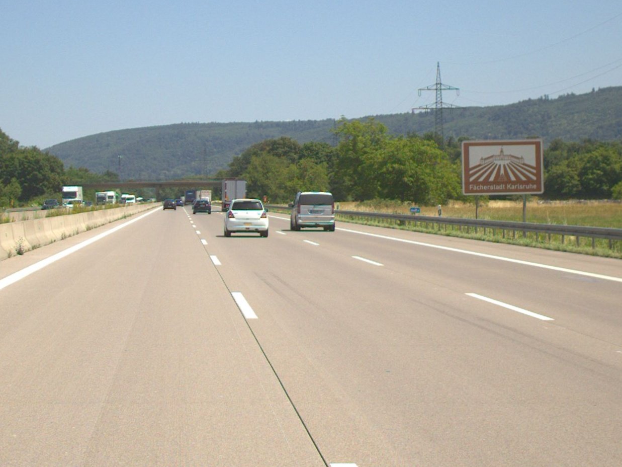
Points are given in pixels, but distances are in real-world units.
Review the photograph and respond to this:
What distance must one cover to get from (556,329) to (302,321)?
3092 millimetres

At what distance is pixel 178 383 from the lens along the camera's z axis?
46.8 ft

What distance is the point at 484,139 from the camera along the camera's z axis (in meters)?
77.0

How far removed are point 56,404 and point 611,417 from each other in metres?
4.02

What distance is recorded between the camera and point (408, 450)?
34.8 ft

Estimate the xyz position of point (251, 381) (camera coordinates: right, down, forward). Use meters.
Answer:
(-0.50, 1.23, 14.47)

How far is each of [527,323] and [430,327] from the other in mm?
1567

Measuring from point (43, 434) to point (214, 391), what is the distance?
281 centimetres

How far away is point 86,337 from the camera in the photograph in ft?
61.4

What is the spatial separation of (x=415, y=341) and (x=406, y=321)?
3.04 meters

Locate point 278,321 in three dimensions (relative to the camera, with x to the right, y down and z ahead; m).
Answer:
(-0.40, 1.07, 21.16)

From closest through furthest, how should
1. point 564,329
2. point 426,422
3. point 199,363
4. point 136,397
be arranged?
point 426,422, point 136,397, point 199,363, point 564,329

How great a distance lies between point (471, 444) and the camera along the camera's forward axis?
10.9m

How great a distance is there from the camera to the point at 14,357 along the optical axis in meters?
16.5

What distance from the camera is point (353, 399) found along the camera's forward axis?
43.7ft

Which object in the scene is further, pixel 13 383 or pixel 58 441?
pixel 13 383

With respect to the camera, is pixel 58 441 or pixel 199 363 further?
pixel 199 363

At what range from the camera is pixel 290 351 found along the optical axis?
17.2 meters

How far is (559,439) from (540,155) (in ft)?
220

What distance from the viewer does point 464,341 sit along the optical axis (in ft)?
61.2

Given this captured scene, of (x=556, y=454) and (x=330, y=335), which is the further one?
(x=330, y=335)

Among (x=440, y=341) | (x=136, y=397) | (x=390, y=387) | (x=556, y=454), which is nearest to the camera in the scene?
(x=556, y=454)

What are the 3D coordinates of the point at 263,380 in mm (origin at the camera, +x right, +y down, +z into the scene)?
(-398, 1232, 14523)
